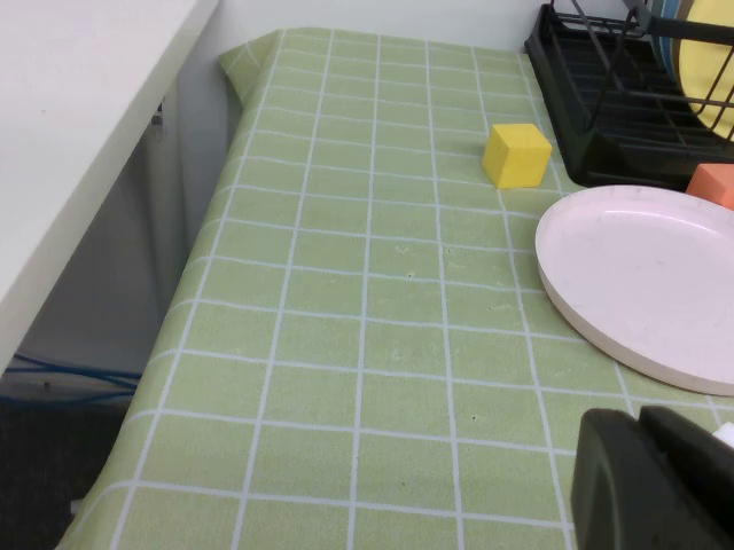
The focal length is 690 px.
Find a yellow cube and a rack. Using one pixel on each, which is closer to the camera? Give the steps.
Yellow cube: at (516, 157), depth ≈ 52.9 cm
Rack: at (627, 126), depth ≈ 59.7 cm
Depths: 52.9 < 59.7
Closer to the camera: yellow cube
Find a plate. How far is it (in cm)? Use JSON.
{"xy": [635, 260], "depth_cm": 48.3}
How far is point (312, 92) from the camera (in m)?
0.655
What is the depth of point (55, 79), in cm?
52.9
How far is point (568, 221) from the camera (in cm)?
49.9
